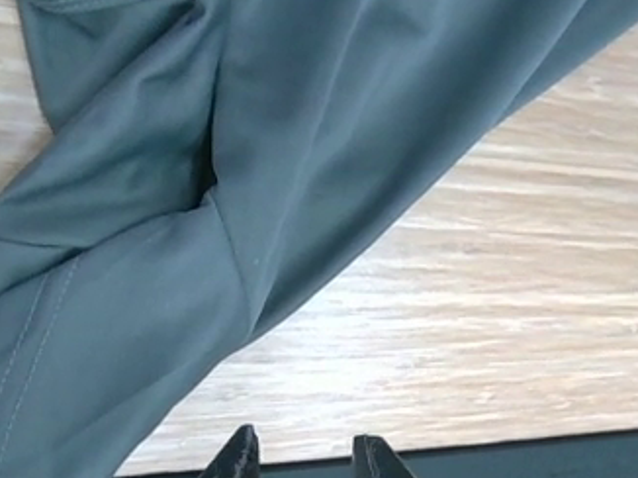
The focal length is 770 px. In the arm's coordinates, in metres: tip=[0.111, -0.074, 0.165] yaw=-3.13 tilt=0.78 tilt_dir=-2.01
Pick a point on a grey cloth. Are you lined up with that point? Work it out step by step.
Grey cloth: pixel (271, 53)
Spot straight below the gripper: (166, 338)
Error right in the picture ~ 0.046 m
Error up in the picture ~ 0.098 m
Picture right, in the arm's axes = (cos(yaw), sin(yaw)) = (cos(-3.13), sin(-3.13)) = (-1.000, -0.012)
Picture up, in the arm's axes = (-sin(yaw), cos(yaw)) = (0.012, -1.000)
Move = error right * picture right + error up * picture up = 0.046 * (-1.000, -0.012) + 0.098 * (0.012, -1.000) = (-0.045, -0.099) m
Goal = tip + move = (0.111, -0.074) + (-0.045, -0.099) = (0.066, -0.173) m
Distance to move = sqrt((-0.045)**2 + (-0.099)**2) = 0.109 m
Lined up (within 0.02 m)? 0.109 >= 0.02, so no
